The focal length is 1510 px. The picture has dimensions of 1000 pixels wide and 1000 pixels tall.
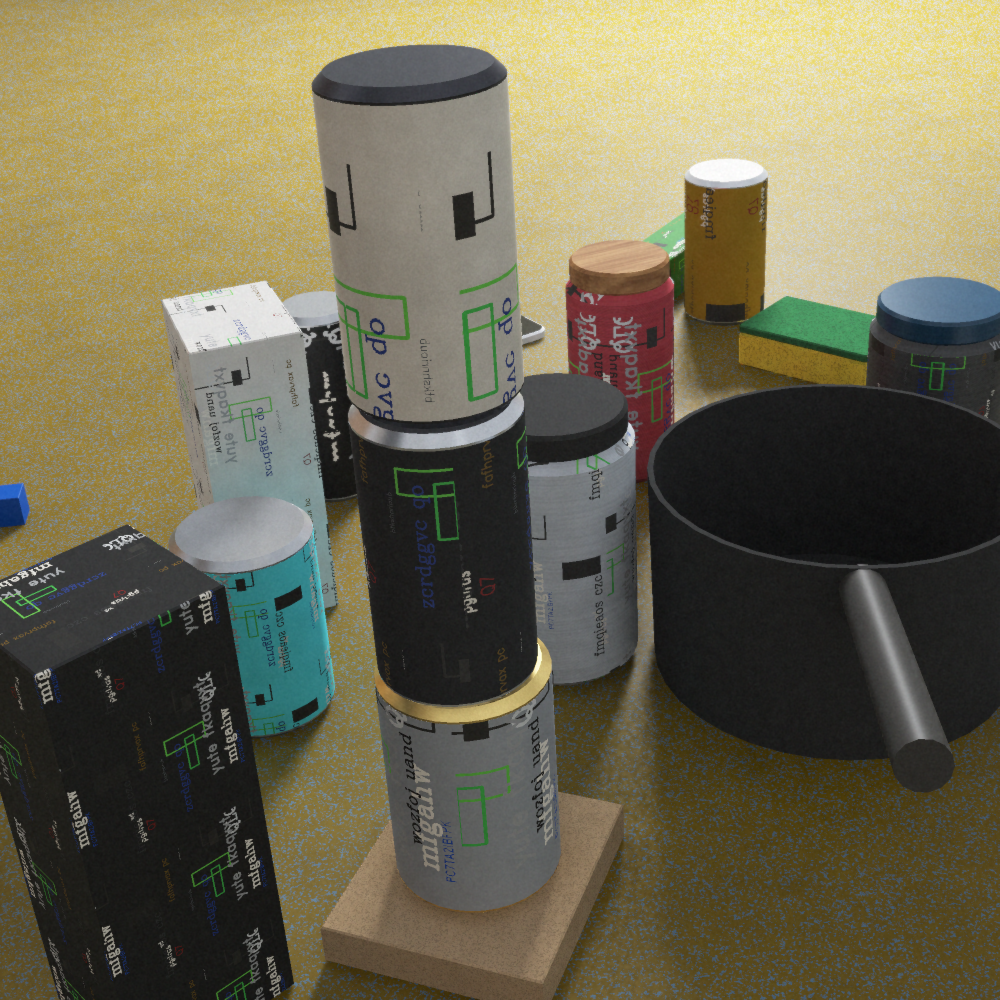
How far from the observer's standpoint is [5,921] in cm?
69.1

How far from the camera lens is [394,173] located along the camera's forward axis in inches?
19.30

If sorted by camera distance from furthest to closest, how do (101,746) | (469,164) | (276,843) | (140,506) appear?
1. (140,506)
2. (276,843)
3. (101,746)
4. (469,164)

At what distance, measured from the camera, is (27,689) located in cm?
51.6

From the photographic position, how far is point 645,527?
965 millimetres

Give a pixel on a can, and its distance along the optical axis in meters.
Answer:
(448, 555), 0.557 meters

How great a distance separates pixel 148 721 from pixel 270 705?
0.792ft

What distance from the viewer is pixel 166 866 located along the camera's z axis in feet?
1.881

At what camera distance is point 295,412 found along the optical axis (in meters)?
0.838

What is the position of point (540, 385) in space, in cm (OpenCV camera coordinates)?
(2.1, -6.1, 79.9)

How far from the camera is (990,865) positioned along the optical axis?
686mm

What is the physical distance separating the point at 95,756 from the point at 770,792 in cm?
34.7

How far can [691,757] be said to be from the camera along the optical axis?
764 mm

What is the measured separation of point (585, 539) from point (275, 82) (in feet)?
4.753

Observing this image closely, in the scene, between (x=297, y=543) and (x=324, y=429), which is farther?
(x=324, y=429)

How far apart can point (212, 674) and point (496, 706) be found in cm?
11.4

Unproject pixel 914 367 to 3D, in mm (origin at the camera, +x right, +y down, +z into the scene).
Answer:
(249, -79, 904)

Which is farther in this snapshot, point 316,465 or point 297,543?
point 316,465
